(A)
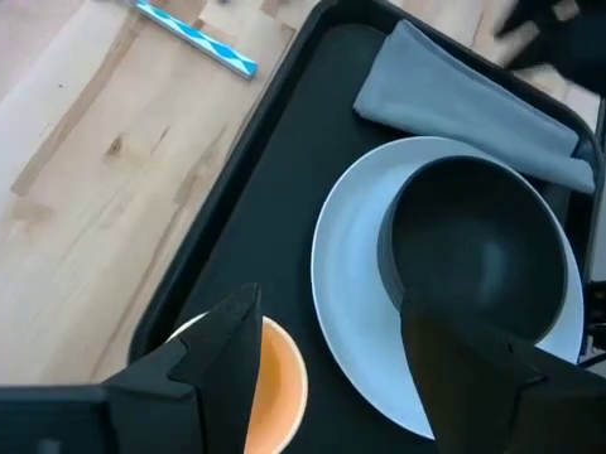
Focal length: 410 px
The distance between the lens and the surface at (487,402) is 2.6 inches.
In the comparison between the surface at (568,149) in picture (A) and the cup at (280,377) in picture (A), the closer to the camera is the cup at (280,377) in picture (A).
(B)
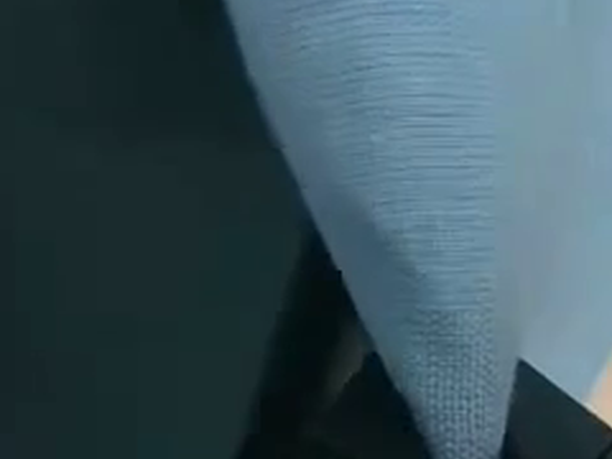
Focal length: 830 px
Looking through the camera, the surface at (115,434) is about 9.2 inches away.
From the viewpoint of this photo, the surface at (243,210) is 7.9 inches away.
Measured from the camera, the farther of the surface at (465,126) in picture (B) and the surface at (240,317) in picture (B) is the surface at (240,317) in picture (B).
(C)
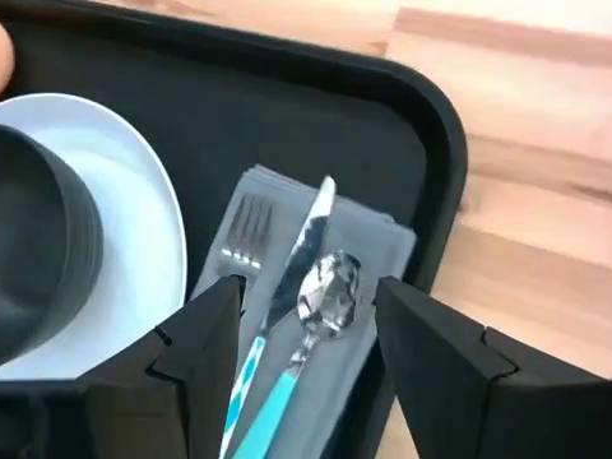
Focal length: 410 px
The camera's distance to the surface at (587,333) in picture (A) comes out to 16.6 inches.
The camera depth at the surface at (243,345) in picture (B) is 8.5 inches.
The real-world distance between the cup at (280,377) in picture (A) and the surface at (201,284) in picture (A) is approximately 4.4 inches.
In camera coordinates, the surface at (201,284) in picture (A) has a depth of 13.4 inches.
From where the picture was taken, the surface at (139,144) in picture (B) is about 7.6 inches away.
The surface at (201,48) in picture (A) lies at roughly 15.9 inches from the camera.
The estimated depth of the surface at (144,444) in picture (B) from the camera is 9.3 inches.
